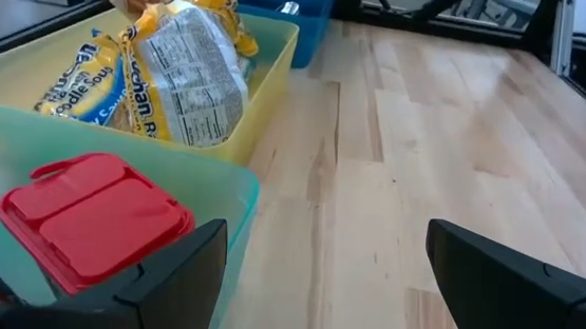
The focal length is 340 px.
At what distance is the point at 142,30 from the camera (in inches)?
8.31

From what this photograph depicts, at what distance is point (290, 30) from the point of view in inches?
15.13

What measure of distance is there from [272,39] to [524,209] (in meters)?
0.30

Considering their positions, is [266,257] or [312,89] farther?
[312,89]

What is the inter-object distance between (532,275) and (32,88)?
0.41 metres

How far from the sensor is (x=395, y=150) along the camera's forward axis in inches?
13.01

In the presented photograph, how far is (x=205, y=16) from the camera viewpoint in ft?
0.80

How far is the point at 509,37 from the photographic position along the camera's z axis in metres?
0.64

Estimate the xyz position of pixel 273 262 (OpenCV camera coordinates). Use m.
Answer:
(-0.012, 0.062, 0.216)

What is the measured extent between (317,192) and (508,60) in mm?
520

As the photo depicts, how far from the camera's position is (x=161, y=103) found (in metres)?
0.21

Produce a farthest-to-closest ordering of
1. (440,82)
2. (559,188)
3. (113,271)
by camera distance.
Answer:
(440,82) > (559,188) > (113,271)

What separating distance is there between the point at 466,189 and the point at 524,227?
0.172 feet

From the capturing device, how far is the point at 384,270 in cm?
22.0

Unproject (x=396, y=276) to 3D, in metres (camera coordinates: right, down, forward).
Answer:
(0.067, 0.073, 0.218)

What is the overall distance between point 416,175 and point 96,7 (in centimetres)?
50.9

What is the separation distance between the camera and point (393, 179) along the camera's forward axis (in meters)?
0.29

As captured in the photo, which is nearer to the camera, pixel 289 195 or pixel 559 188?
pixel 289 195

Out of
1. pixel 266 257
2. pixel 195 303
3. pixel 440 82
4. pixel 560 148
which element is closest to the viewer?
pixel 195 303

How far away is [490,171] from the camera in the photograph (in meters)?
0.32

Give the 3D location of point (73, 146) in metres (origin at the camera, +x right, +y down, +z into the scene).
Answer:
(-0.125, -0.010, 0.196)

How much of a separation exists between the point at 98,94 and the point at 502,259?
0.897 ft

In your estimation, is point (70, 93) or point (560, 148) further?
point (560, 148)
